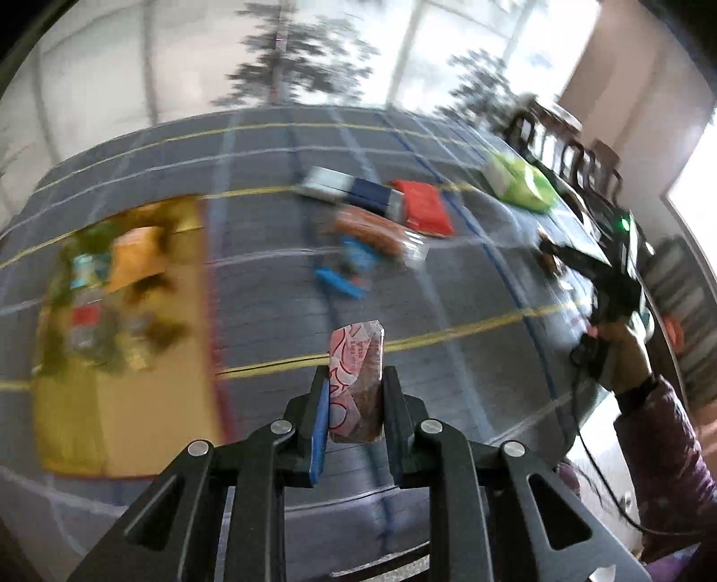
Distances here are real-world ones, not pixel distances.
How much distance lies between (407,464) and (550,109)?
5.939ft

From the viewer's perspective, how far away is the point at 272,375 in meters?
0.197

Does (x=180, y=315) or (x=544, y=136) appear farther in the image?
(x=544, y=136)

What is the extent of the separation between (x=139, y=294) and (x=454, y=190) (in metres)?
0.426

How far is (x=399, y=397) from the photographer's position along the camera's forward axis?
0.302 feet

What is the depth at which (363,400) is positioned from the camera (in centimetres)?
10.1

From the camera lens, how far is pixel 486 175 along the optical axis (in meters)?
0.436

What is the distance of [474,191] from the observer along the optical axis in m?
0.377

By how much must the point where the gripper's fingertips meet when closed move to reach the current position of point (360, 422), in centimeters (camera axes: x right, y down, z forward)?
(0.1, 1.0, -3.2)

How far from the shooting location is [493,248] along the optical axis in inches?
12.79

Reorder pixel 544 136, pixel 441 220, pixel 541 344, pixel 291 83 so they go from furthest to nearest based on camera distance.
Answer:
1. pixel 544 136
2. pixel 291 83
3. pixel 441 220
4. pixel 541 344

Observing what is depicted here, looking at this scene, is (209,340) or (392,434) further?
(209,340)

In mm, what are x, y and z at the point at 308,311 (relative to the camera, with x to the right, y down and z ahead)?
(-41, 6, 231)

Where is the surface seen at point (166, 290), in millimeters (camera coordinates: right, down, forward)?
(-179, -13, 213)

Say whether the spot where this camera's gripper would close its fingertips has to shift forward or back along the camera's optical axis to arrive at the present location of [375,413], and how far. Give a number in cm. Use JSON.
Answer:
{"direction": "back", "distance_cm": 3.0}

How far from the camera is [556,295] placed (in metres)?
0.315

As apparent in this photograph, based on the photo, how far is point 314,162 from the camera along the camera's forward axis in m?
0.356

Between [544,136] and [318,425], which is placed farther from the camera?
[544,136]

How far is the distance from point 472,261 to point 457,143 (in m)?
0.387

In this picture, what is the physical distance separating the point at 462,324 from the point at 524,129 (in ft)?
4.704

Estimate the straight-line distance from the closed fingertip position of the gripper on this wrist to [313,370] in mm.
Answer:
83

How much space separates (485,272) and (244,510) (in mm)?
322

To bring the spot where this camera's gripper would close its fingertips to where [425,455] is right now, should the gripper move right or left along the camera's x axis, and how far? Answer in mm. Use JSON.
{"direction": "right", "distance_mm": 20}

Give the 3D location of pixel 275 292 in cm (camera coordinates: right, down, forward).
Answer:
(-7.1, -1.0, 23.5)

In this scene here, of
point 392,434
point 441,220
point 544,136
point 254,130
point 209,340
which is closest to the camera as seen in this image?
point 392,434

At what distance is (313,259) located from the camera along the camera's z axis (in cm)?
26.1

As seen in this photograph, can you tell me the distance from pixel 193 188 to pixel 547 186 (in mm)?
579
